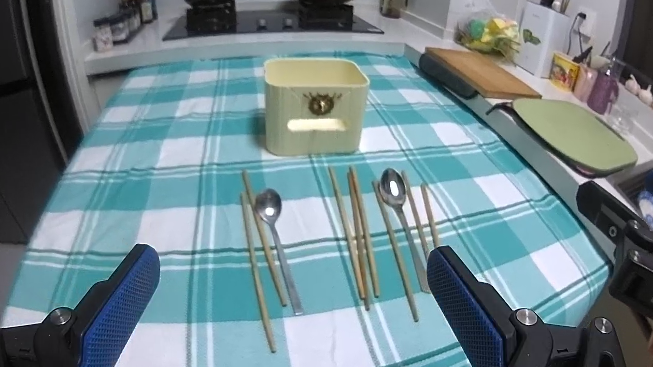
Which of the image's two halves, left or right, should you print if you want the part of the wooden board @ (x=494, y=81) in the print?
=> right
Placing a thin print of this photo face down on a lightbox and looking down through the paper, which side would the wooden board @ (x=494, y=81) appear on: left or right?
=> left
